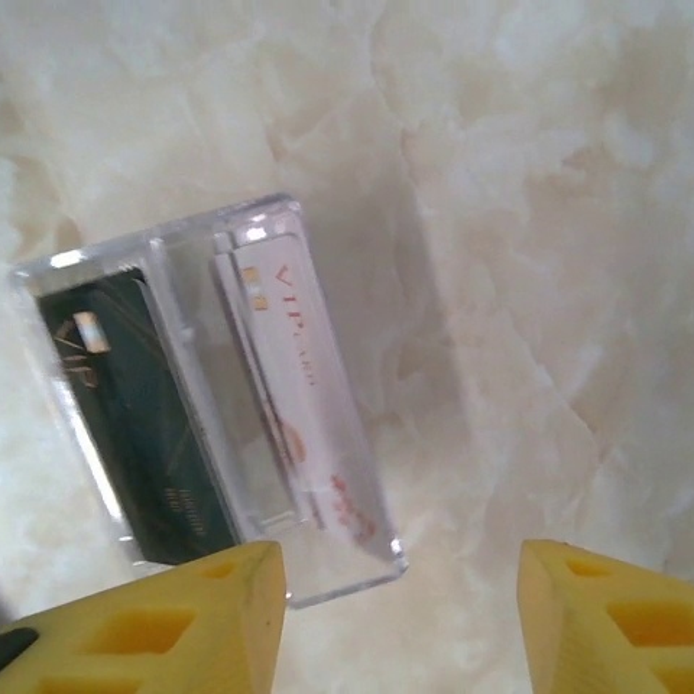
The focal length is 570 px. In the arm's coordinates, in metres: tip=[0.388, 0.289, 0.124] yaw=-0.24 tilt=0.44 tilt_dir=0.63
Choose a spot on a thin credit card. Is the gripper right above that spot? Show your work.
Thin credit card: at (99, 321)
Where the gripper would land: (340, 470)
Error right in the image ~ -0.059 m
Error up in the image ~ 0.037 m
Image right, in the arm's axes = (cos(yaw), sin(yaw)) = (cos(-0.24), sin(-0.24)) = (0.971, -0.238)
Image up, in the arm's axes = (-sin(yaw), cos(yaw)) = (0.238, 0.971)
Move = error right * image right + error up * image up = -0.059 * (0.971, -0.238) + 0.037 * (0.238, 0.971) = (-0.048, 0.050) m
Goal = tip + move = (0.388, 0.289) + (-0.048, 0.050) = (0.340, 0.339) m
Length of the move = sqrt((-0.048)**2 + 0.050**2) = 0.069 m
Lined up (within 0.02 m)? 0.069 >= 0.02, so no
